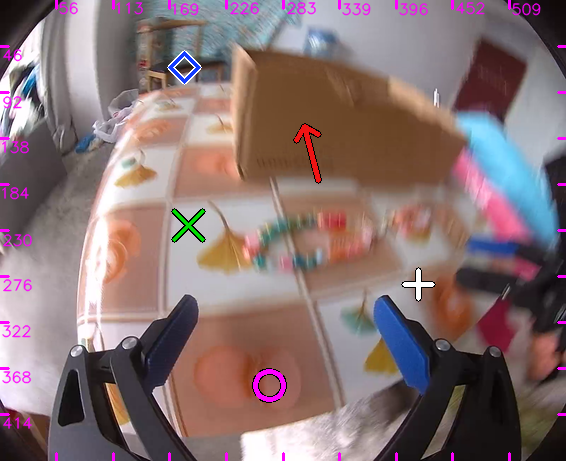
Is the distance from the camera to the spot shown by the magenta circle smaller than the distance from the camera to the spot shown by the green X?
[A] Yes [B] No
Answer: [A]
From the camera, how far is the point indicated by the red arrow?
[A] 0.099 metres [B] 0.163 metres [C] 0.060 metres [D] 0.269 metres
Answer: [B]
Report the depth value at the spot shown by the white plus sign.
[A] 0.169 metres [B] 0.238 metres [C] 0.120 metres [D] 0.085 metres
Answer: [A]
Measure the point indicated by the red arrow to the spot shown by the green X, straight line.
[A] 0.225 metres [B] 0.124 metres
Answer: [B]
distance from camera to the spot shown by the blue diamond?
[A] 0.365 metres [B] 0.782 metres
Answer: [B]
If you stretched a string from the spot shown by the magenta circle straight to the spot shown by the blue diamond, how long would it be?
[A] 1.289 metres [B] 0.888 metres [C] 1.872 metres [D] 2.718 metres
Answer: [A]
